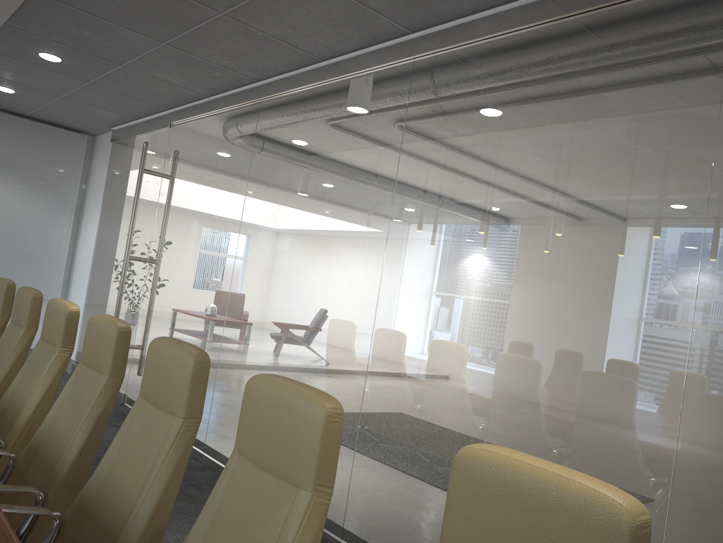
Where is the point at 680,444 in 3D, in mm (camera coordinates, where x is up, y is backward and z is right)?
(-729, -2646, 1347)

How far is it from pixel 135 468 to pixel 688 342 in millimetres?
2306

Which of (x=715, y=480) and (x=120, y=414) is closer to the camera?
(x=715, y=480)

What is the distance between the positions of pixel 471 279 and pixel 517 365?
0.58 meters

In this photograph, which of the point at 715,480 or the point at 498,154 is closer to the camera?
the point at 715,480

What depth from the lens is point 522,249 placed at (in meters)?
3.38

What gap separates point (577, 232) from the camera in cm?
315

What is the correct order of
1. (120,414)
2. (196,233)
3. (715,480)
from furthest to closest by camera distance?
(120,414)
(196,233)
(715,480)

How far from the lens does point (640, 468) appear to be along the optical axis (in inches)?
109

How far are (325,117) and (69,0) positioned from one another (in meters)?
2.04

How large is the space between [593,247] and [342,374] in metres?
1.99

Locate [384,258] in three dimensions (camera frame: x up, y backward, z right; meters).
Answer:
(0.09, -4.20, 0.15)

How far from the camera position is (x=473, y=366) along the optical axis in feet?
11.5

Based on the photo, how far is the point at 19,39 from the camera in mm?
5614

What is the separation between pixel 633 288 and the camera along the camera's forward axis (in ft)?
9.49

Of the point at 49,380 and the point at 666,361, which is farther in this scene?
the point at 49,380

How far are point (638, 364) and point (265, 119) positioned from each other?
398cm

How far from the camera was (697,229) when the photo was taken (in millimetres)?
2718

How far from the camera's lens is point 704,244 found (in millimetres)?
2686

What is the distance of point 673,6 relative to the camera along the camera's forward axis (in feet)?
9.65

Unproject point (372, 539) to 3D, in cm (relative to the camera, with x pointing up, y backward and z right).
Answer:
(-167, -391, 7)

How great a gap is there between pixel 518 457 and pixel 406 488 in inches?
104

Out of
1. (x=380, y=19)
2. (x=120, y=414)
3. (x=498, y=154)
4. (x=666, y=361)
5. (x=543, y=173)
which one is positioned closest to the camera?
(x=666, y=361)
